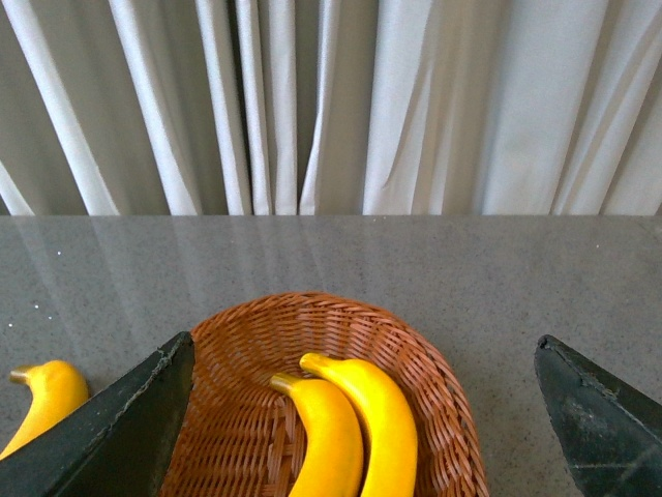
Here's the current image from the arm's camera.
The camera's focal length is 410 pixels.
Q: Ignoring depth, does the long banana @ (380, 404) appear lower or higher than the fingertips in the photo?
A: Lower.
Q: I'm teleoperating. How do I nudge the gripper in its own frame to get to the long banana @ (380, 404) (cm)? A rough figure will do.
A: 3 right; 17 down; 12 forward
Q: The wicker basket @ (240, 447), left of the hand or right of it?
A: left
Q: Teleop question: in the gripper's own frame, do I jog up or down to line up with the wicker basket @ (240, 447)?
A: down
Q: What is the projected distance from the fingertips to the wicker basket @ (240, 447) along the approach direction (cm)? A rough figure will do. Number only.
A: 12
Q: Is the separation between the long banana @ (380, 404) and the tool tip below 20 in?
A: Yes.
